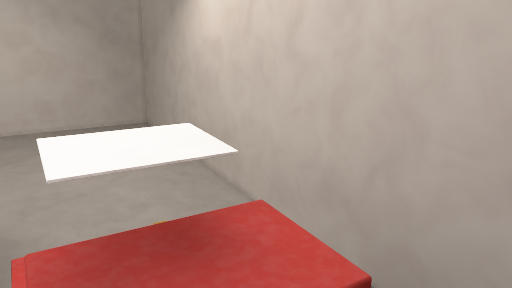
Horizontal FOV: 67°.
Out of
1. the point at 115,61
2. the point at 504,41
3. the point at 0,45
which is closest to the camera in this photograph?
the point at 504,41

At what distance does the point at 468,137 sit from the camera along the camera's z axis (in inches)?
69.74

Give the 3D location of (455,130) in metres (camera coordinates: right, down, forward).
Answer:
(0.936, -0.063, 1.821)

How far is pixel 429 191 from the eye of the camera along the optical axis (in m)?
1.981

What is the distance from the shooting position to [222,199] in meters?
3.565

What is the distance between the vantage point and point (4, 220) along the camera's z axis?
3.075m

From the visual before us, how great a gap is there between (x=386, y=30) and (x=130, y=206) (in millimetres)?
2491

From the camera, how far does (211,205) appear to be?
3.439 m

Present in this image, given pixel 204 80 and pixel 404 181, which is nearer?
pixel 404 181

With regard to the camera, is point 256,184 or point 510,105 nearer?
point 510,105

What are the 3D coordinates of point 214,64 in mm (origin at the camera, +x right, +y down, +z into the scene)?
(-419, -803, 3920)

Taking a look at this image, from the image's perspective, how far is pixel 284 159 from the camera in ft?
10.055

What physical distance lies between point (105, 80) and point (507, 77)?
17.617ft

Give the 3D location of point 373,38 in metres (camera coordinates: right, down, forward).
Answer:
(0.655, -0.588, 2.163)

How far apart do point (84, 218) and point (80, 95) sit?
307.8 cm

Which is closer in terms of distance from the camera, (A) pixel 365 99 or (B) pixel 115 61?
(A) pixel 365 99

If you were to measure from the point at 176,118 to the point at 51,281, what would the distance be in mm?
4131

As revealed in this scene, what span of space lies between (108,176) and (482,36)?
3525 mm

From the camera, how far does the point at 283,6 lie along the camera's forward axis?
2.827 metres

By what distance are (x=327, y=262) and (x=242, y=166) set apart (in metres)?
2.542

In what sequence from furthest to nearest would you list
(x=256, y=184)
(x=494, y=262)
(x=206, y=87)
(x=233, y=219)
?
(x=206, y=87)
(x=256, y=184)
(x=494, y=262)
(x=233, y=219)

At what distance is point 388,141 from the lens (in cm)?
216.5

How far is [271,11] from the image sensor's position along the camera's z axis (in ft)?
9.719
